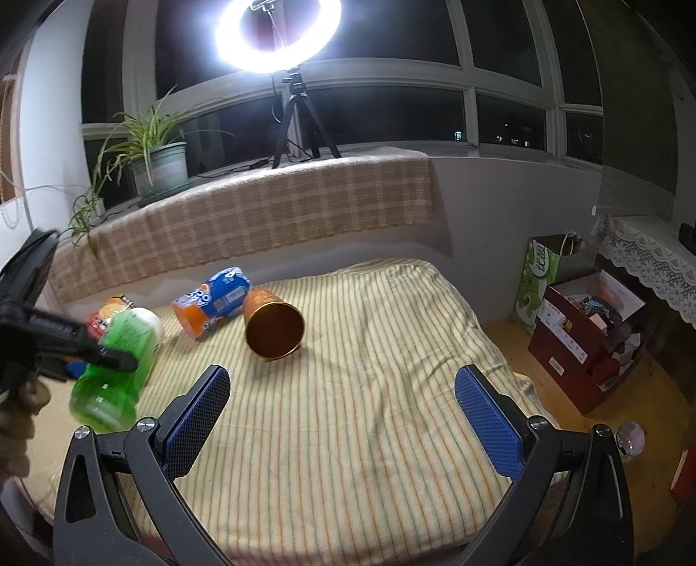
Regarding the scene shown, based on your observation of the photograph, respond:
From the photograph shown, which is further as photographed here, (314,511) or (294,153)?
(294,153)

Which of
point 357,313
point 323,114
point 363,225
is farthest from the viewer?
point 323,114

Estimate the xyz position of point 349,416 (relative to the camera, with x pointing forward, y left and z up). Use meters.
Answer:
(0.222, -0.006, -0.114)

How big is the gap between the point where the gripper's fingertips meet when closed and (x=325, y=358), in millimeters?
168

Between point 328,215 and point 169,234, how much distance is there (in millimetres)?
287

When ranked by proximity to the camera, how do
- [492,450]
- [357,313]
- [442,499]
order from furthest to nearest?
[357,313]
[442,499]
[492,450]

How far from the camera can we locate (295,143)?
3.264 ft

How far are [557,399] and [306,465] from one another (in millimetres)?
544

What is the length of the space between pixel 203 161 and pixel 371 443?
125.5cm

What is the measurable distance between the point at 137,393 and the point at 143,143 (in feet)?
1.507

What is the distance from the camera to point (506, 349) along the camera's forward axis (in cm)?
56.1

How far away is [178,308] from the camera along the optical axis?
0.319 meters

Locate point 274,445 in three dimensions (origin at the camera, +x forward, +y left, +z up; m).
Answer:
(0.203, 0.061, -0.138)

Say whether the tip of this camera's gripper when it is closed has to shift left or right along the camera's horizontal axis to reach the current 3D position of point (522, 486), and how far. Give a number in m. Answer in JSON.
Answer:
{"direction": "right", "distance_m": 0.041}

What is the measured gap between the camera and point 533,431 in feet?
0.188

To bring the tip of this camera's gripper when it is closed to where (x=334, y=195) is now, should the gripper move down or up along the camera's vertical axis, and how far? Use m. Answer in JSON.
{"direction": "up", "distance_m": 0.190}

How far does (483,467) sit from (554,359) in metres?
0.454

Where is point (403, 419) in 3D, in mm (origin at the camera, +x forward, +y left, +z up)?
(212, -53, -114)

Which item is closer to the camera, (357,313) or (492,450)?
(492,450)

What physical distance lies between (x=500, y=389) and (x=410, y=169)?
0.363 meters

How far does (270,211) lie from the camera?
41.6 centimetres

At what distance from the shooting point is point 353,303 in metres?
0.365

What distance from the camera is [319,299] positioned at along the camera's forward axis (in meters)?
0.395

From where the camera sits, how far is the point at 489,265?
0.559 metres

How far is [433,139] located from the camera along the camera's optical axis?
110.5 cm

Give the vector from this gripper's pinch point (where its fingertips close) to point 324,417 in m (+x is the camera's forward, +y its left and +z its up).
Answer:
(0.097, 0.018, -0.081)

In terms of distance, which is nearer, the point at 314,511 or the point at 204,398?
the point at 204,398
